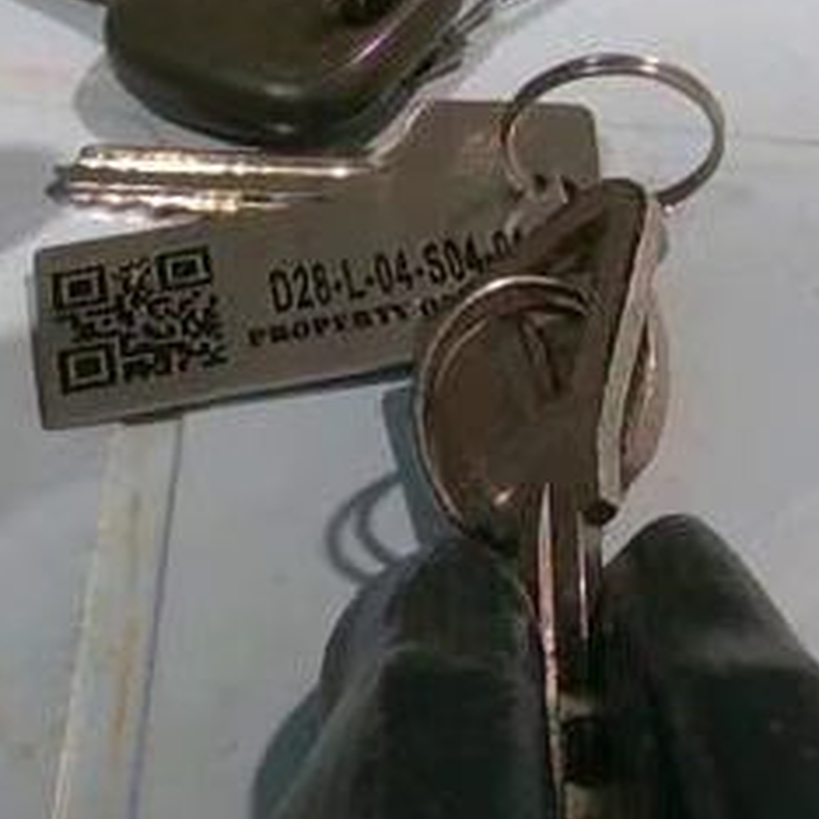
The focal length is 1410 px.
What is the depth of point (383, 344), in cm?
11.8
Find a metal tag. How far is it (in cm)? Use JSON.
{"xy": [320, 292], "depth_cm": 12.0}
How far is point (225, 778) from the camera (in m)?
0.10
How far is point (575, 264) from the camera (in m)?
0.12
